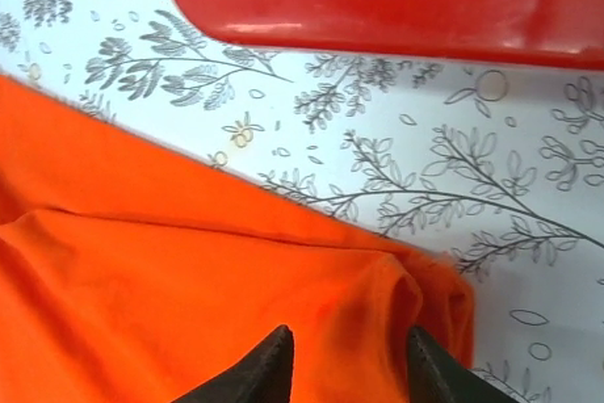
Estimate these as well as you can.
Starting at the middle of the photo, does the path to the orange cloth at pixel <109, 271> head away from or towards the left border?
A) away from
B) towards
B

Hooking the orange cloth at pixel <109, 271> and towing it leftward across the picture would take it which way, toward the centre or away from the centre?
A) away from the centre
B) toward the centre
A

